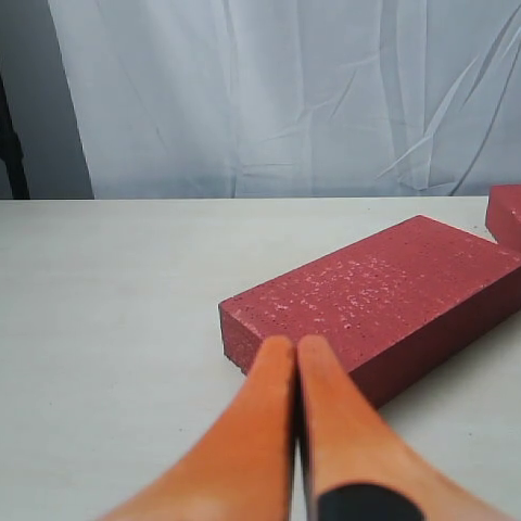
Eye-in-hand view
[INFO] the speckled brick at (x=406, y=295) left-right relation to gripper: Right.
[INFO] the speckled brick at (x=406, y=295) forward offset from fingertips along the approach axis: 10.3 in.
